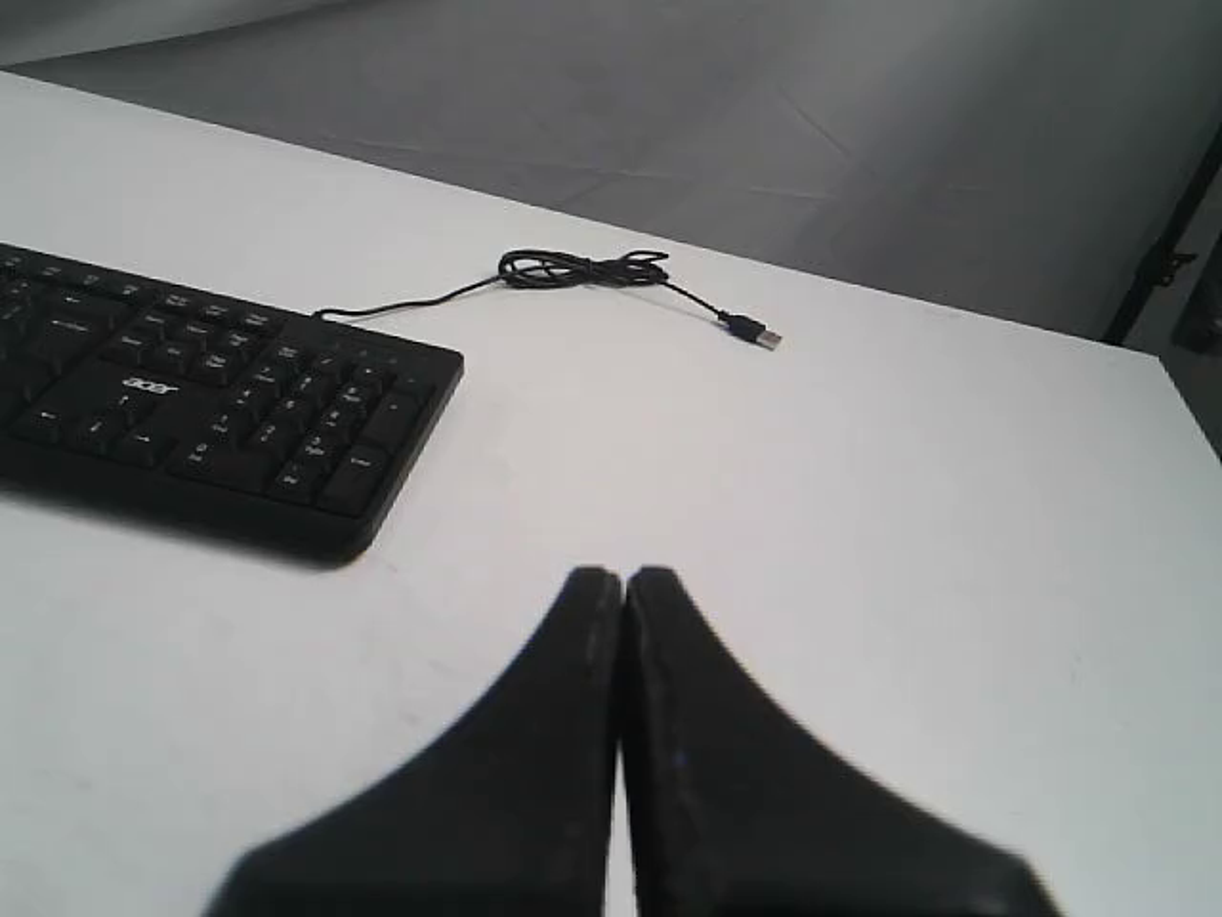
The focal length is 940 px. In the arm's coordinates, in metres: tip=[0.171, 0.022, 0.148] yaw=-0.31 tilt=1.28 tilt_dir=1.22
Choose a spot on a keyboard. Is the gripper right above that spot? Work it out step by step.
Keyboard: pixel (209, 392)
Spot straight below the gripper: below the picture
Error right in the picture ~ -0.143 m
Error up in the picture ~ 0.246 m
Picture right, in the arm's axes = (cos(yaw), sin(yaw)) = (cos(-0.31), sin(-0.31)) = (0.952, -0.305)
Picture up, in the arm's axes = (-sin(yaw), cos(yaw)) = (0.305, 0.952)
Move = error right * picture right + error up * picture up = -0.143 * (0.952, -0.305) + 0.246 * (0.305, 0.952) = (-0.061, 0.278) m
Target = tip + move = (0.171, 0.022) + (-0.061, 0.278) = (0.110, 0.300) m
Length of the move = sqrt((-0.061)**2 + 0.278**2) = 0.285 m
Lined up (within 0.02 m)? 0.285 >= 0.02, so no
